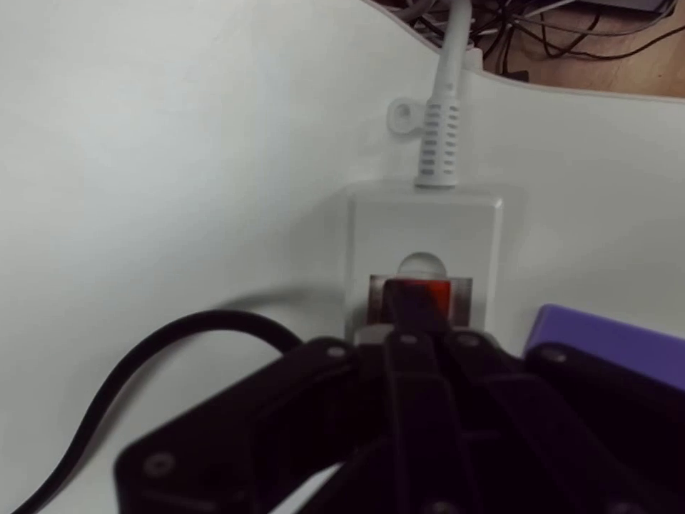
Operator: Who is nearer to the camera, the spot at pixel x=22, y=288 or the spot at pixel x=201, y=425?
Robot: spot at pixel x=201, y=425
Operator: What's the distance to the spot at pixel x=302, y=284 from the camera position? (in centimetres) Number only.
Robot: 20.5
Operator: What is the distance between the camera and the spot at pixel x=154, y=85? (in centimetres) Number only.
Robot: 18.5
Operator: Let me know the depth of the spot at pixel x=554, y=80. (in centimetres) Number only.
Robot: 89.5
